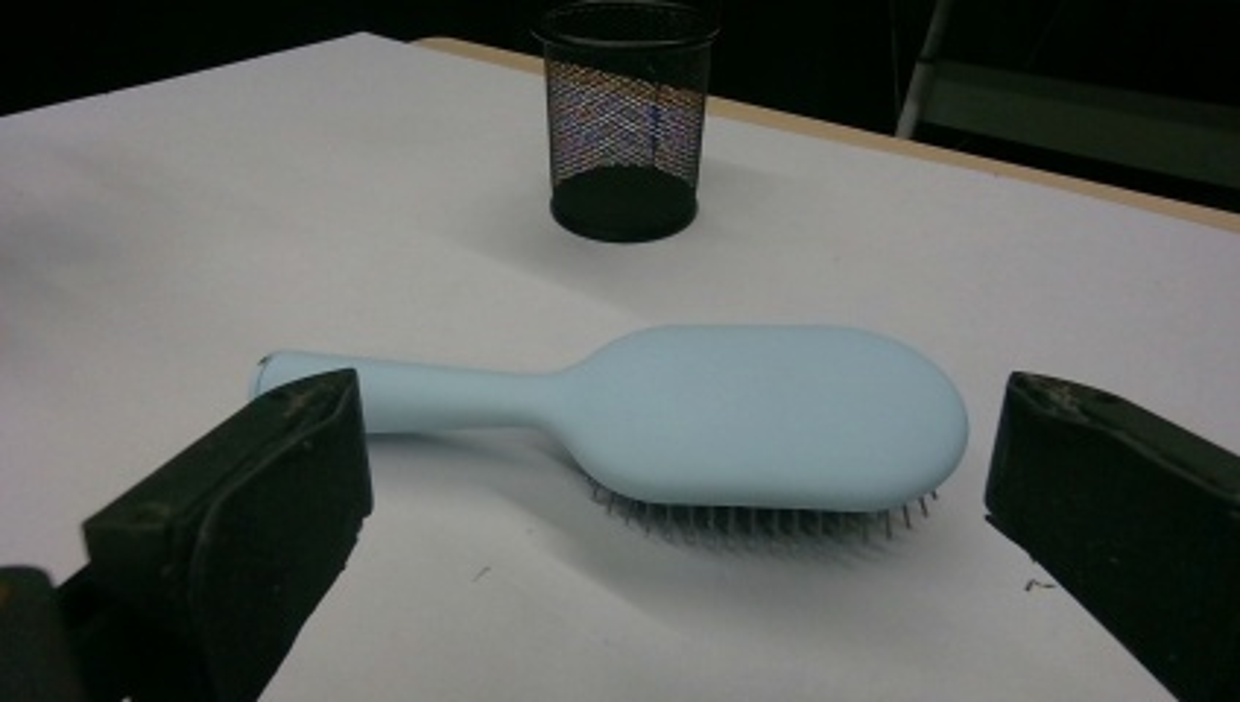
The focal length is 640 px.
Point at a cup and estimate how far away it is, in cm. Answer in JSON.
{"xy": [627, 118], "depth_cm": 29.0}
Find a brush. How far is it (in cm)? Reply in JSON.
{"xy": [703, 408], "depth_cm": 17.9}
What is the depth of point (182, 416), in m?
0.230
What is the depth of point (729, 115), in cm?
52.8
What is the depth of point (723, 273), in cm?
30.9
